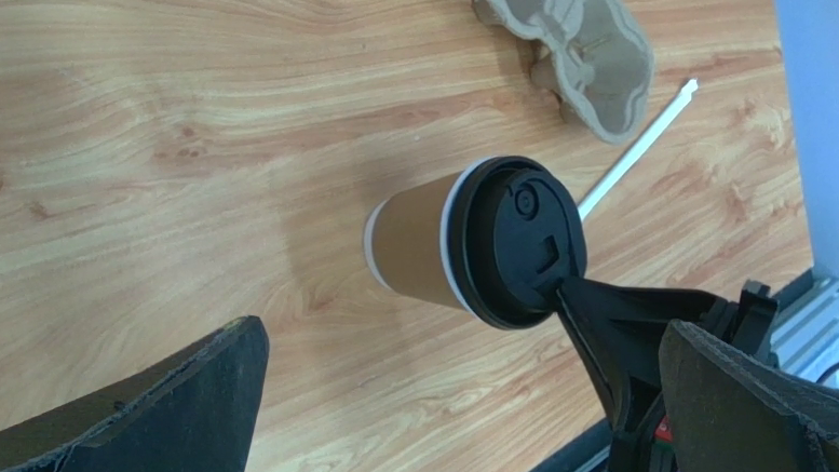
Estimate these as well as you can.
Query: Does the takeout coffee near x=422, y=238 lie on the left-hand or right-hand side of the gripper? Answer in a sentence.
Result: To reach the takeout coffee near x=422, y=238, the hand has to go left.
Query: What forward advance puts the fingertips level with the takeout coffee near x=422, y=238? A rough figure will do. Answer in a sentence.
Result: The forward distance from the fingertips along the gripper's axis to the takeout coffee near x=422, y=238 is 6 in.
